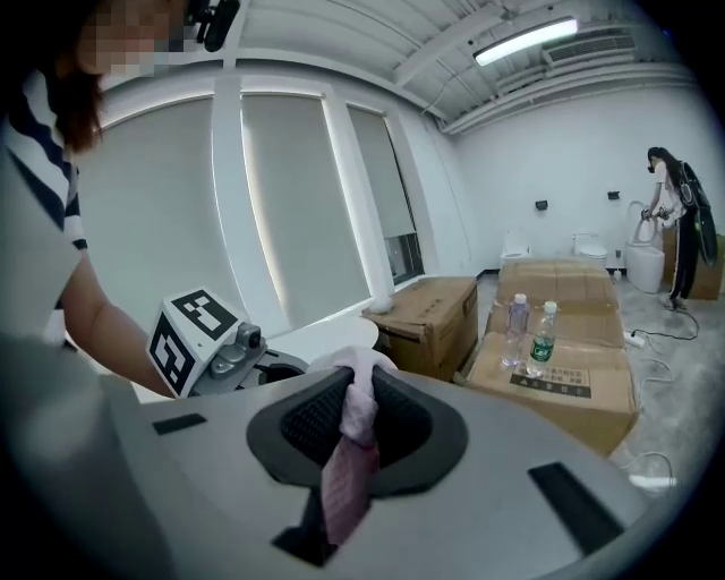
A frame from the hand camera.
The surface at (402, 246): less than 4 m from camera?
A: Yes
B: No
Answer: A: Yes
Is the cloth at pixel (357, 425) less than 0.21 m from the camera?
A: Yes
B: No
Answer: A: Yes
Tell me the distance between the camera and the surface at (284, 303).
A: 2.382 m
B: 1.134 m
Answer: B: 1.134 m
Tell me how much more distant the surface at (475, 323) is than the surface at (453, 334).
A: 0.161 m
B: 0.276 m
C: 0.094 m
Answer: B: 0.276 m
